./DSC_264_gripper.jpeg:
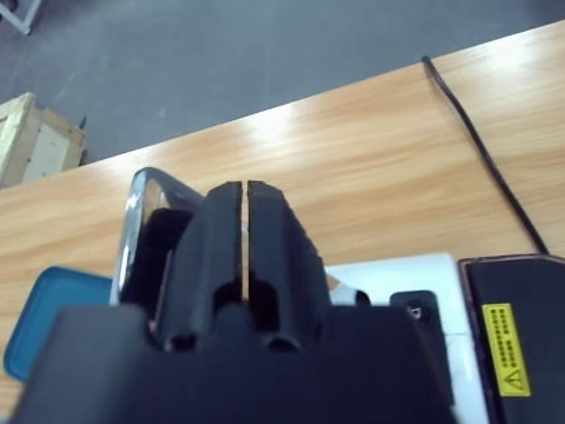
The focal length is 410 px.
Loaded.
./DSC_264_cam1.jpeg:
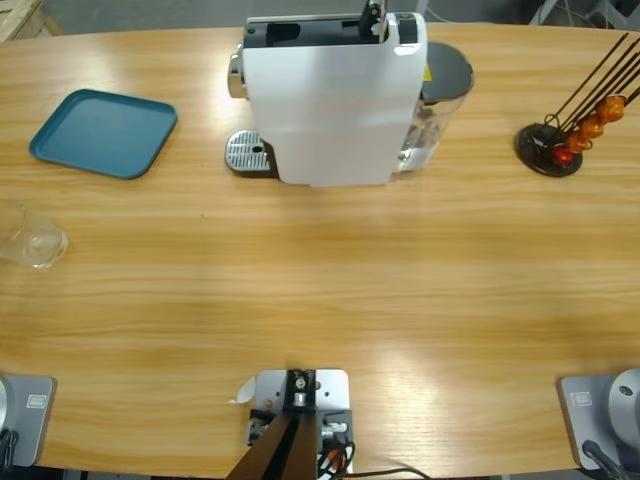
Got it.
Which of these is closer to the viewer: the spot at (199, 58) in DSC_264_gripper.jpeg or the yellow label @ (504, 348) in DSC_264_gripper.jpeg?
The yellow label @ (504, 348) in DSC_264_gripper.jpeg is in front.
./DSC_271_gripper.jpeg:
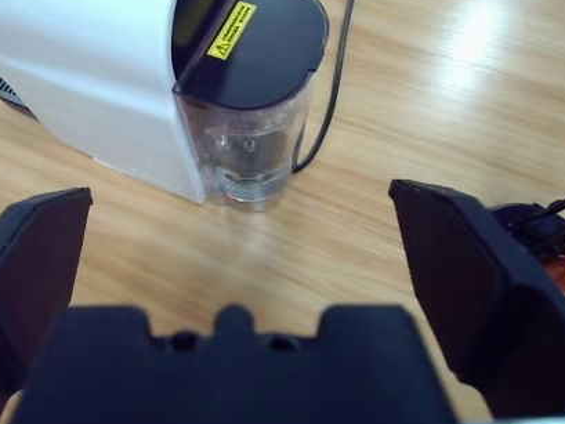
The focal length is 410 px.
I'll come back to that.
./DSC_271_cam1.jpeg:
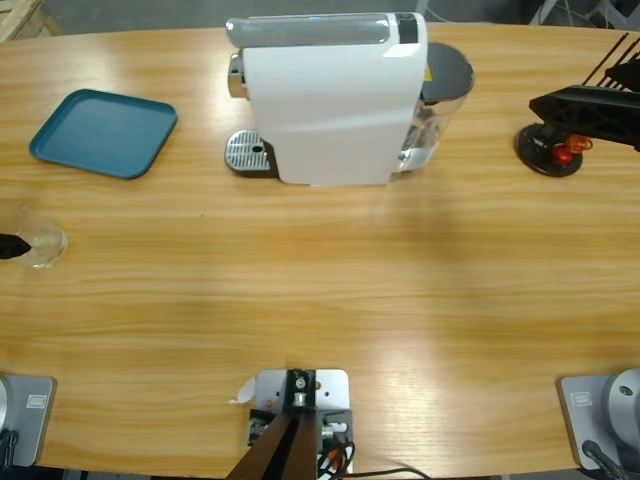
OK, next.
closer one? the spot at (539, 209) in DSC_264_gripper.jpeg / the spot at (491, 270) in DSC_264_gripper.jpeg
It looks like the spot at (491, 270) in DSC_264_gripper.jpeg is nearer.
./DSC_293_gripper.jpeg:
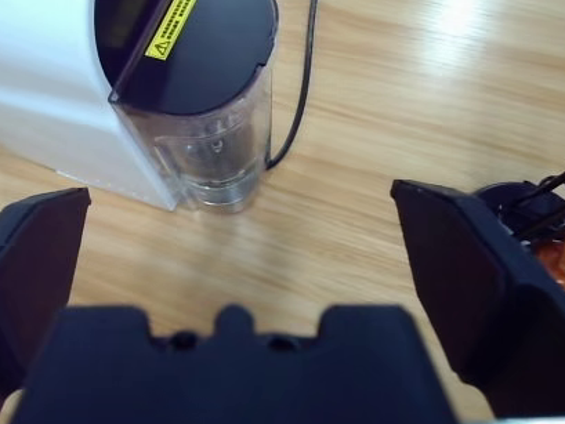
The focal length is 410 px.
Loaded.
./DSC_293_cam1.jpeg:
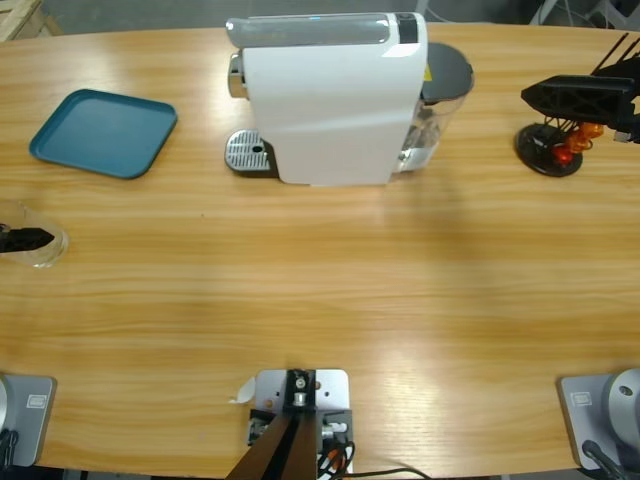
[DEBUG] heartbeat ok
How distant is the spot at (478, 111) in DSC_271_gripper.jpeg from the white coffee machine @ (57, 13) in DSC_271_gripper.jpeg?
0.394 m
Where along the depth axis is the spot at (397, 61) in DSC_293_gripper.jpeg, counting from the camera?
Roughly 0.420 m.
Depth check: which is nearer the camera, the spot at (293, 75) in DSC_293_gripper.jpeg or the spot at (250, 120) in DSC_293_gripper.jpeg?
The nearer one is the spot at (250, 120) in DSC_293_gripper.jpeg.
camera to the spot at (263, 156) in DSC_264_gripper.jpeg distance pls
That's 0.565 m.
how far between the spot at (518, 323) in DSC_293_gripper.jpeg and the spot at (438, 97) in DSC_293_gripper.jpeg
About 0.365 m.
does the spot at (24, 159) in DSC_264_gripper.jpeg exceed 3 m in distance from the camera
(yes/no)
no
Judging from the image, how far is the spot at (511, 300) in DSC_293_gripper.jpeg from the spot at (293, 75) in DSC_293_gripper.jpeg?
0.368 m
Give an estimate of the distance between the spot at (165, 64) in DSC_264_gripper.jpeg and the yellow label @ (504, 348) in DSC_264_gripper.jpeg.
2.235 m
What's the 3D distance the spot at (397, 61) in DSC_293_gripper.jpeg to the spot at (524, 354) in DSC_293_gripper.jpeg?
The distance is about 0.387 m.
